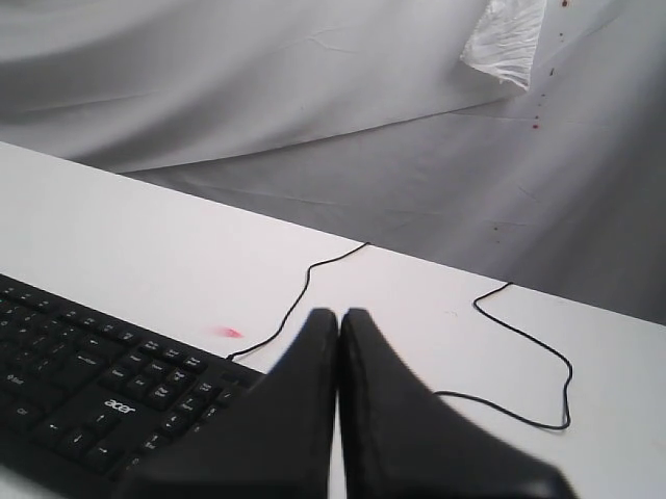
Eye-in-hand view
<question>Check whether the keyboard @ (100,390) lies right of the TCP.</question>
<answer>No</answer>
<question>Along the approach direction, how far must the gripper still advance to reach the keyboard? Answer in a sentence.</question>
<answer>Measured along the approach axis, the fingertips are short of the keyboard by 20.3 centimeters.</answer>
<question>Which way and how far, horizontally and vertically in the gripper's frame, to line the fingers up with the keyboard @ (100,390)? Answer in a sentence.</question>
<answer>In the gripper frame, pointing the fingers straight at the keyboard @ (100,390) calls for a shift of 16.3 centimeters left and 16.0 centimeters down.</answer>
